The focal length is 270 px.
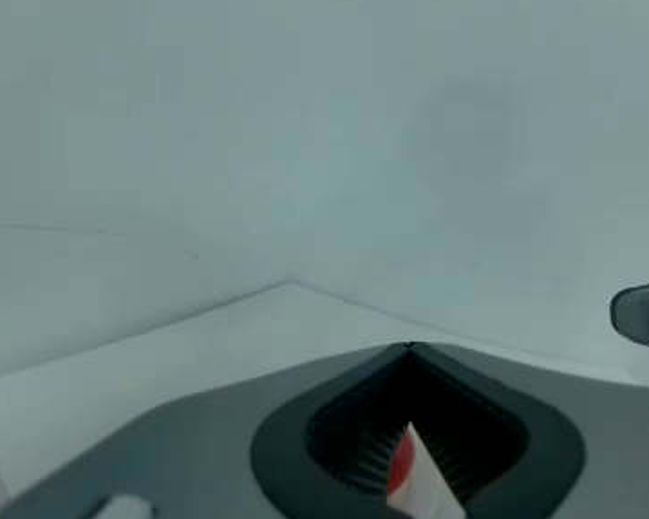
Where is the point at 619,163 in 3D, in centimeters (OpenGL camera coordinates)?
(55.6, 17.3, -30.2)

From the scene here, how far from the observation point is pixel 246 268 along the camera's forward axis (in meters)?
0.57

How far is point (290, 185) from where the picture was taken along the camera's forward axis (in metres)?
0.61

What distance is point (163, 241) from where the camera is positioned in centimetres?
39.9

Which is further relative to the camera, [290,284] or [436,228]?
[290,284]

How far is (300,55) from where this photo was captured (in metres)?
0.48

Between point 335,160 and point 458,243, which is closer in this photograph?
point 458,243

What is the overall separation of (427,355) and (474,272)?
472mm

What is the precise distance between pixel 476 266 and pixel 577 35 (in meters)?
0.57

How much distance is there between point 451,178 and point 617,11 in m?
0.59

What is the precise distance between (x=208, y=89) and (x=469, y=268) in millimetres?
558

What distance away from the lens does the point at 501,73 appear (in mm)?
394

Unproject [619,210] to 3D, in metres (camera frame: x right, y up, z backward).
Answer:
(0.555, 0.076, -0.319)

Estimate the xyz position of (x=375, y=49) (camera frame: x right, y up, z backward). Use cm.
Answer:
(8.8, 48.8, -52.1)

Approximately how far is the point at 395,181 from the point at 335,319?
12.16 inches

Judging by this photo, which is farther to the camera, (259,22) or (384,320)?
(384,320)

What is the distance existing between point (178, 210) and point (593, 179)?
732 millimetres

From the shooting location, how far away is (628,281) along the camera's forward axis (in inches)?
12.90

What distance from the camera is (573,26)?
0.28m

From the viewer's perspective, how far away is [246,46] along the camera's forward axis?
383 millimetres

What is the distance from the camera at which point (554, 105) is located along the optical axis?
35.2 centimetres
